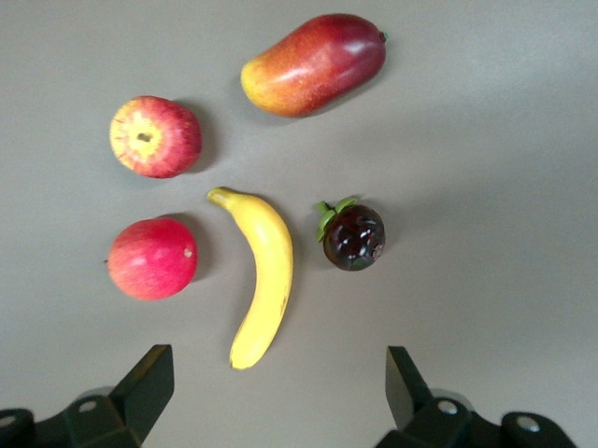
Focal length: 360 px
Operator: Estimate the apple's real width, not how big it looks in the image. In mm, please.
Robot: approximately 73 millimetres
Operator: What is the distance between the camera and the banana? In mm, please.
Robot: approximately 342 millimetres
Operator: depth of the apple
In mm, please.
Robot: approximately 292 millimetres
